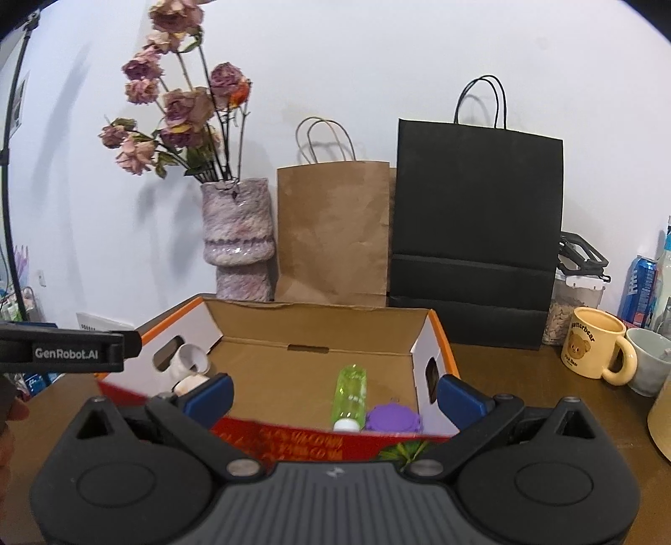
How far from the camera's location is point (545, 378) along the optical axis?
346 mm

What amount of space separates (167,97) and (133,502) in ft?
1.65

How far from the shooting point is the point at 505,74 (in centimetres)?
38.0

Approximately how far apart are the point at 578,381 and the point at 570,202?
1.066 feet

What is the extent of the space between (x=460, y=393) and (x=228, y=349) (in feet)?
1.26

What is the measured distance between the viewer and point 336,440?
0.20 meters

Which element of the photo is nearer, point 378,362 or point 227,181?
point 378,362

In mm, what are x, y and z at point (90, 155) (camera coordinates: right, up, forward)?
(-787, 469, 674)

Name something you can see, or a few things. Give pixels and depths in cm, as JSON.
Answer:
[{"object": "purple disc", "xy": [392, 417], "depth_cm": 27.6}]

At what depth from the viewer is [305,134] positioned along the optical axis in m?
0.52

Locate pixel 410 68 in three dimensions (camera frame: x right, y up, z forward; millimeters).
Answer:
(130, 415, 426)

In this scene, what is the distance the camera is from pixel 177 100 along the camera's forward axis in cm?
33.3

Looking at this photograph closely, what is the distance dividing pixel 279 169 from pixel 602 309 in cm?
71.9

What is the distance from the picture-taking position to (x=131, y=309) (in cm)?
82.1

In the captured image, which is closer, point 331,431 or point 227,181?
point 331,431

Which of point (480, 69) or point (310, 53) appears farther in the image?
point (310, 53)

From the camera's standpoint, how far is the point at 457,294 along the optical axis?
1.428 ft

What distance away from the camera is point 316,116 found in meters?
0.50
